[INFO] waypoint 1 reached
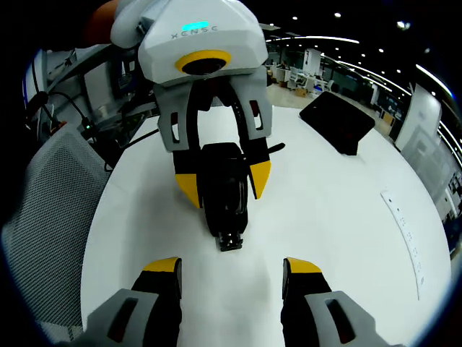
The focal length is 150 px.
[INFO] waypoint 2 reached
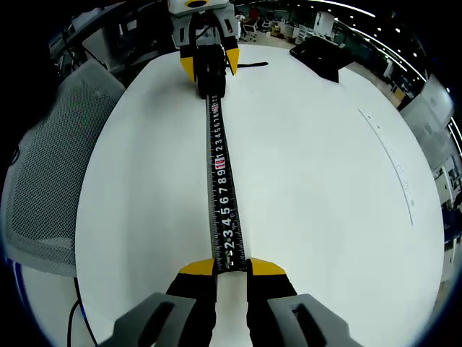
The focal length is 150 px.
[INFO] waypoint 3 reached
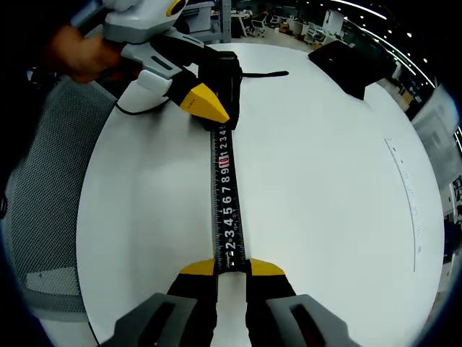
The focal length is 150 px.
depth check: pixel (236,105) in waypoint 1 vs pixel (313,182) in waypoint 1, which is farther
It would be pixel (313,182) in waypoint 1.
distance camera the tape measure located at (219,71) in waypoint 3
Roughly 15.0 cm.
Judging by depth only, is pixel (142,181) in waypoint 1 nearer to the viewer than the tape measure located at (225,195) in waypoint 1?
Nope.
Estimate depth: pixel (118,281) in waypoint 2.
Depth: 11.1 cm.
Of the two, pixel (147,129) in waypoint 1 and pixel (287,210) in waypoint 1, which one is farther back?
That would be pixel (147,129) in waypoint 1.
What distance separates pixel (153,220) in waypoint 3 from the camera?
Estimated at 13.8 cm.
